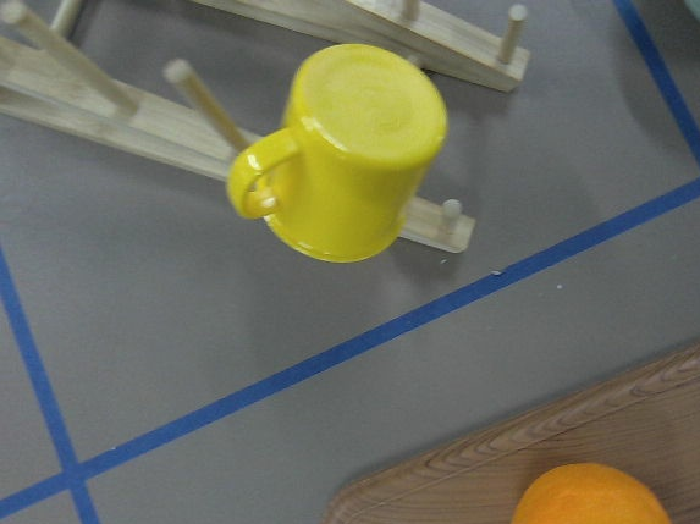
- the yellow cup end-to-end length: 0.096 m.
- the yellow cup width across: 0.062 m.
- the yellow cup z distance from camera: 0.226 m.
